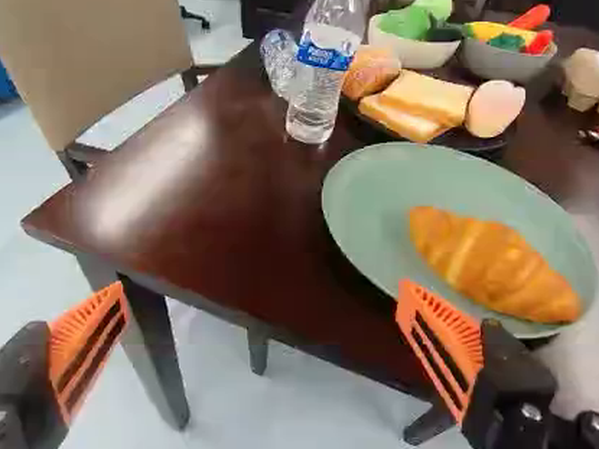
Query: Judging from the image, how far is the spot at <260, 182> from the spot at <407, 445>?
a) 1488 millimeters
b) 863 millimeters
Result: b
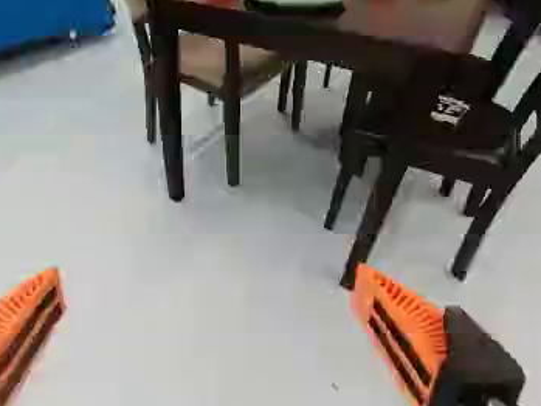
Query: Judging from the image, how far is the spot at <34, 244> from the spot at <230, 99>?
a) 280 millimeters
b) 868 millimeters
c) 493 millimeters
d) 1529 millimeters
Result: b
